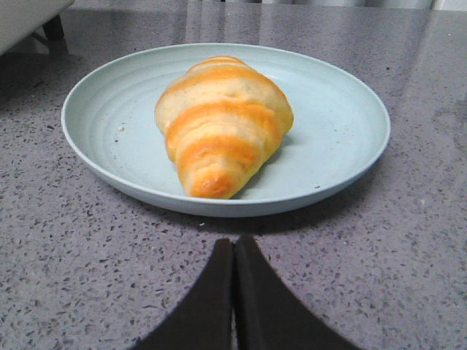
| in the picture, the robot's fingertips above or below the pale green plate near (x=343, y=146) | below |
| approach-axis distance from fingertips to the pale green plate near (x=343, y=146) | 12.9 centimeters |
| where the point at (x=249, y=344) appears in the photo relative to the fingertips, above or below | below |
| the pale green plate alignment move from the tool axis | 7.3 centimeters right / 0.0 centimeters up |
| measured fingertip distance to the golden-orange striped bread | 9.5 centimeters |
